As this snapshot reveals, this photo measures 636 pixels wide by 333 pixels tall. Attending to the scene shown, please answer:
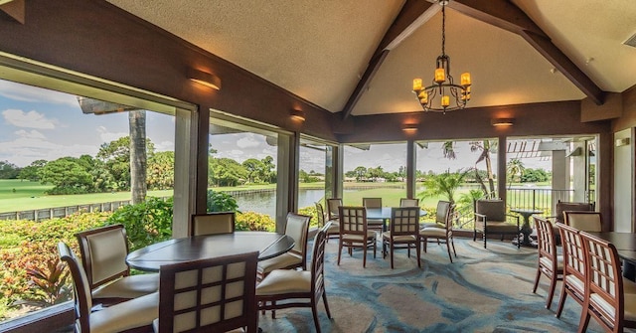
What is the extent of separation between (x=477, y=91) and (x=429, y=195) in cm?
246

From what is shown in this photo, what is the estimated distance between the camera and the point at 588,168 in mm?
6734

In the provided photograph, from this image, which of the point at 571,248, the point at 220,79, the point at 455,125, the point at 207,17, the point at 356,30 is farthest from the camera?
the point at 455,125

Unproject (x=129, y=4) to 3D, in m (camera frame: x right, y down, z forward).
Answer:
(-1.71, -1.47, 2.77)

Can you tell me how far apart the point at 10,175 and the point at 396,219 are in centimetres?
425

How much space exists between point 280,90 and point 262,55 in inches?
42.7

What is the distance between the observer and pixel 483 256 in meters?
5.09

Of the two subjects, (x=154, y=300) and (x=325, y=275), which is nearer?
(x=154, y=300)

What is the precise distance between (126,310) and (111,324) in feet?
0.39

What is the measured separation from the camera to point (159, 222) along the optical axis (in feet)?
11.4

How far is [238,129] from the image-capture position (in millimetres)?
4703

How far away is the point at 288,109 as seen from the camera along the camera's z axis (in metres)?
5.53

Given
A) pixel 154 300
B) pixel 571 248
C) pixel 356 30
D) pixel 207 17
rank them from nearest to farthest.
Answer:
pixel 154 300
pixel 571 248
pixel 207 17
pixel 356 30

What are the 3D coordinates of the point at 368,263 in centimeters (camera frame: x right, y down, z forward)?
(77, 149, 465)

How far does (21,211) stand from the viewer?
2398mm

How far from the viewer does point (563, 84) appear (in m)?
5.73

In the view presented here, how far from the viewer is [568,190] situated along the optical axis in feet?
24.1

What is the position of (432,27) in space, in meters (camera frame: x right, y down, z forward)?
(1.97, -2.39, 5.23)

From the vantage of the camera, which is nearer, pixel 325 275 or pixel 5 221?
pixel 5 221

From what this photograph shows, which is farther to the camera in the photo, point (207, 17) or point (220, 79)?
point (220, 79)

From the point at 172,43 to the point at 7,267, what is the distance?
245 centimetres

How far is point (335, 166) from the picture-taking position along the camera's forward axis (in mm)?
7742

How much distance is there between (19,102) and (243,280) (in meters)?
2.29
